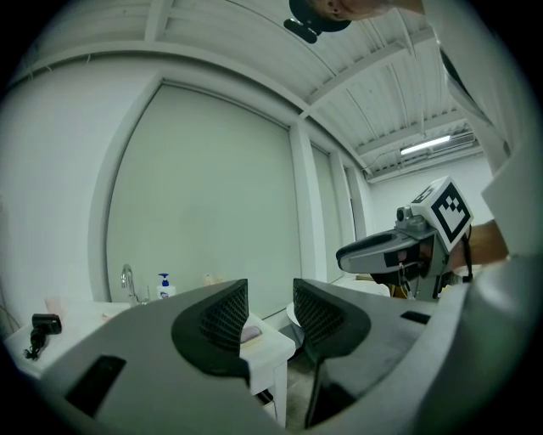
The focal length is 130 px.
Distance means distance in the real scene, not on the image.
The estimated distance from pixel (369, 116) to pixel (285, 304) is 3.14 meters.
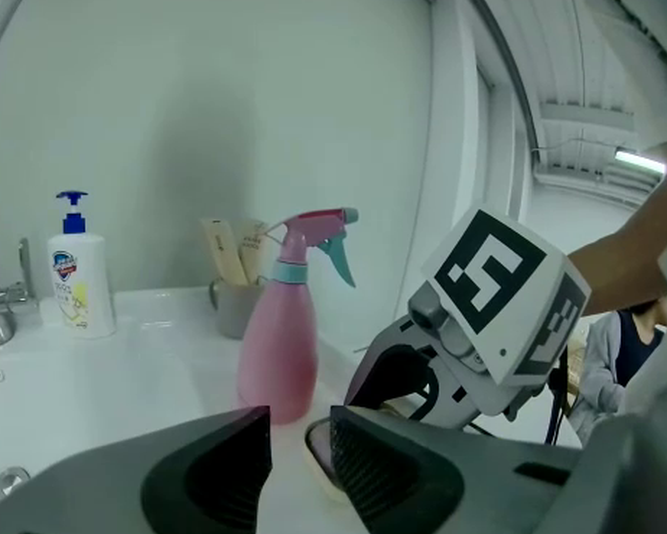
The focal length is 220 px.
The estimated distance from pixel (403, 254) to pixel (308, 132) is 0.71 meters.
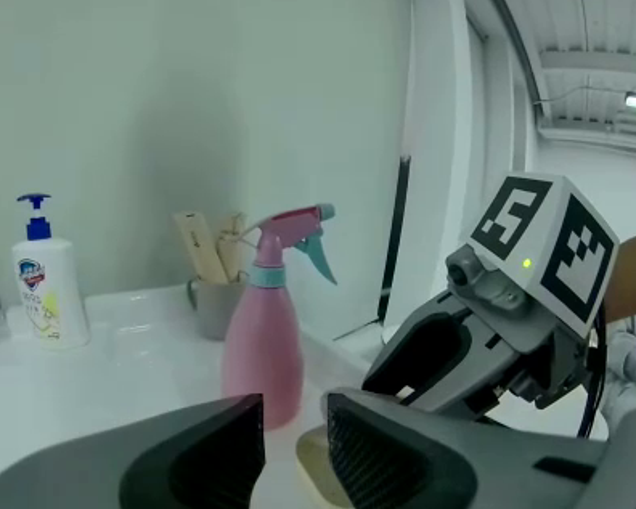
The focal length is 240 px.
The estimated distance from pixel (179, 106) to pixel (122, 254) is 0.35 meters.
